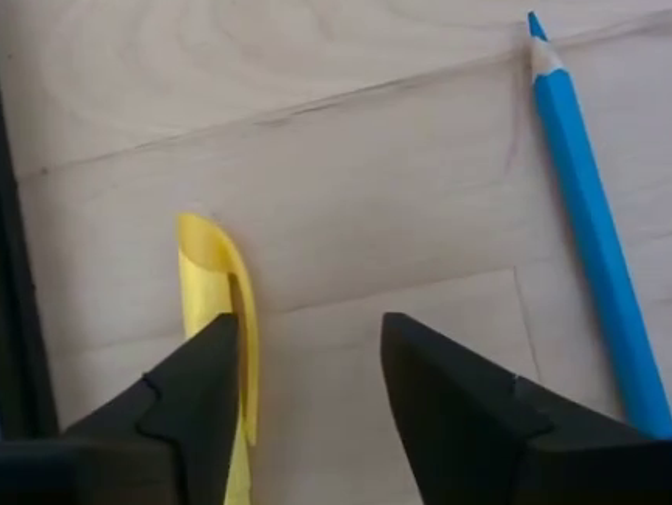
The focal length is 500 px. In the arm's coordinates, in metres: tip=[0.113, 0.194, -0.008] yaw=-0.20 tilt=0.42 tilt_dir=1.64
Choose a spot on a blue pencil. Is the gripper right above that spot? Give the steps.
Blue pencil: at (598, 246)
Going straight down, the gripper lands at: (316, 337)
Offset right in the picture ≈ 0.057 m
Offset up in the picture ≈ 0.020 m
Picture right, in the arm's axes = (cos(yaw), sin(yaw)) = (cos(-0.20), sin(-0.20)) = (0.980, -0.199)
Picture up, in the arm's axes = (-sin(yaw), cos(yaw)) = (0.199, 0.980)
Move = offset right · picture right + offset up · picture up = 0.057 · (0.980, -0.199) + 0.020 · (0.199, 0.980) = (0.060, 0.008) m
New position = tip + move = (0.113, 0.194) + (0.060, 0.008) = (0.173, 0.202) m
Distance to move = √(0.060² + 0.008²) = 0.061 m
Lined up (within 0.02 m)? 0.061 ≥ 0.02, so no
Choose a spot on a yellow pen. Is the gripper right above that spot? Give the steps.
Yellow pen: at (214, 283)
Going straight down, the gripper lands at: (316, 337)
Offset right in the picture ≈ -0.023 m
Offset up in the picture ≈ 0.013 m
Picture right, in the arm's axes = (cos(yaw), sin(yaw)) = (cos(-0.20), sin(-0.20)) = (0.980, -0.199)
Picture up, in the arm's axes = (-sin(yaw), cos(yaw)) = (0.199, 0.980)
Move = offset right · picture right + offset up · picture up = -0.023 · (0.980, -0.199) + 0.013 · (0.199, 0.980) = (-0.020, 0.017) m
New position = tip + move = (0.113, 0.194) + (-0.020, 0.017) = (0.093, 0.211) m
Distance to move = √((-0.020)² + 0.017²) = 0.026 m
Lined up (within 0.02 m)? 0.026 ≥ 0.02, so no
